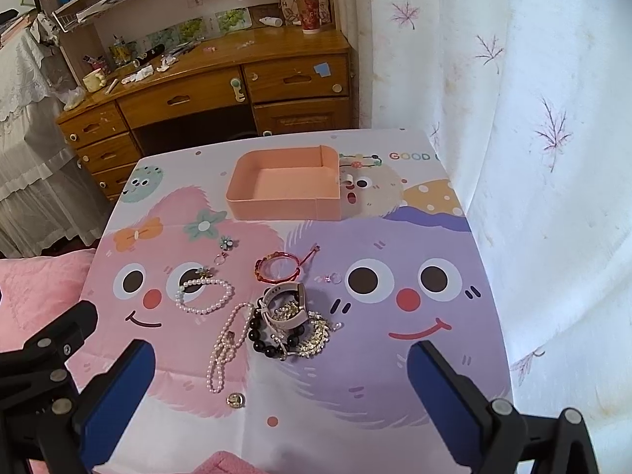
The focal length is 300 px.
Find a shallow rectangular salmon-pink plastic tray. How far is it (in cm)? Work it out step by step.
Location: (295, 183)
Edges: (229, 183), (339, 183)
Size in pixels = 339 - 229 = 110 px
Actual size: about 18.4 cm
Distance = focal length * actual size / size in pixels = 300 * 18.4 / 110 = 50.2 cm
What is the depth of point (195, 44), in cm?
101.0
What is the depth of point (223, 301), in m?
0.400
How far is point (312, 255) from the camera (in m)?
0.425
